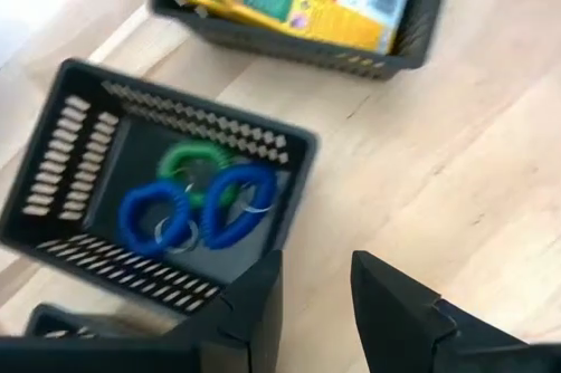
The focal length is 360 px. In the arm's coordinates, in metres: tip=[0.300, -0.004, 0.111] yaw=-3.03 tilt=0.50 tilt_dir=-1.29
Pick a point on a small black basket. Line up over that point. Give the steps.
Small black basket: pixel (114, 118)
Where the gripper would land: (317, 261)
Gap right in the picture ≈ -0.135 m
Gap up in the picture ≈ 0.096 m
Picture right, in the arm's axes = (cos(yaw), sin(yaw)) = (cos(-3.03), sin(-3.03)) = (-0.994, -0.111)
Picture up, in the arm's axes = (-sin(yaw), cos(yaw)) = (0.111, -0.994)
Move = gap right × picture right + gap up × picture up = -0.135 × (-0.994, -0.111) + 0.096 × (0.111, -0.994) = (0.145, -0.080) m
New position = tip + move = (0.300, -0.004) + (0.145, -0.080) = (0.445, -0.084) m
Distance to move = √(0.145² + (-0.080)²) = 0.166 m
Lined up to begin with (within 0.02 m)? 0.166 ≥ 0.02, so no
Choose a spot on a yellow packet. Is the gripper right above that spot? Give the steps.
Yellow packet: pixel (350, 22)
Where the gripper would land: (317, 261)
Gap right in the picture ≈ 0.023 m
Gap up in the picture ≈ 0.141 m
Picture right, in the arm's axes = (cos(yaw), sin(yaw)) = (cos(-3.03), sin(-3.03)) = (-0.994, -0.111)
Picture up, in the arm's axes = (-sin(yaw), cos(yaw)) = (0.111, -0.994)
Move = gap right × picture right + gap up × picture up = 0.023 × (-0.994, -0.111) + 0.141 × (0.111, -0.994) = (-0.007, -0.143) m
New position = tip + move = (0.300, -0.004) + (-0.007, -0.143) = (0.293, -0.147) m
Distance to move = √((-0.007)² + (-0.143)²) = 0.143 m
Lined up (within 0.02 m)? 0.143 ≥ 0.02, so no
